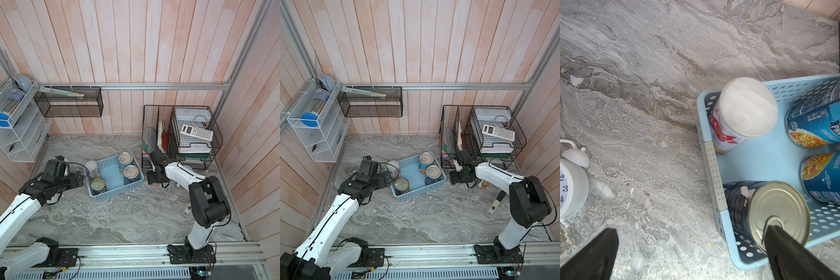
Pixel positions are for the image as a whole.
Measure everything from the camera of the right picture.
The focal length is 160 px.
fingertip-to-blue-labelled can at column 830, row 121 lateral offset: 20.4 centimetres to the right
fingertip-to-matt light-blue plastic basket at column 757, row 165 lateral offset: 11.9 centimetres to the right
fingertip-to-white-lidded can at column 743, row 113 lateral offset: 5.3 centimetres to the right
